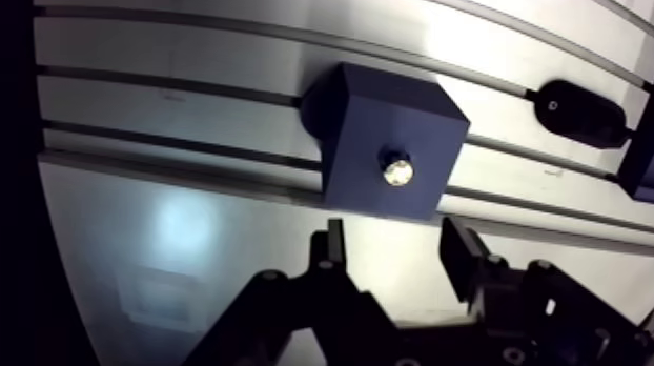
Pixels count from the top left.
**Question:** Depth estimate for the shiny bolt at (x=396, y=171), please. (in inches) Return JSON.
**Answer:** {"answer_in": 9.1}

**Question:** Depth estimate for the dark blue block at (x=384, y=143), please. (in inches) Return JSON.
**Answer:** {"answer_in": 9.1}

**Question:** Depth estimate for the point at (x=189, y=153), please. (in inches) Return JSON.
**Answer:** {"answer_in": 12.3}

**Question:** Depth estimate for the point at (x=479, y=21), please. (in inches) Return JSON.
**Answer:** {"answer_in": 10.1}

**Question:** Depth estimate for the point at (x=131, y=217), please. (in inches) Return JSON.
**Answer:** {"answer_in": 12.9}

